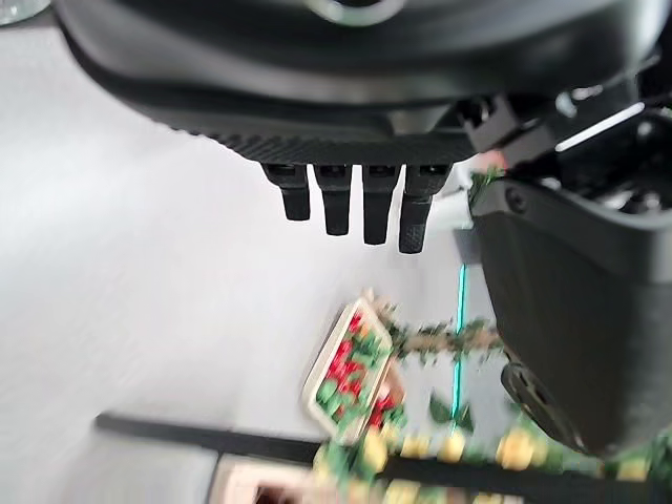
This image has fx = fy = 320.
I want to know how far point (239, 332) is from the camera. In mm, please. 788
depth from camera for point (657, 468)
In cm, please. 19.3
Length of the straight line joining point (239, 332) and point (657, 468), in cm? 75.8
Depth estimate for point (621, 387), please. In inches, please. 2.6
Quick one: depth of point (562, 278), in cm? 6.3
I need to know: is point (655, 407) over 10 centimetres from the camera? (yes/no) No.
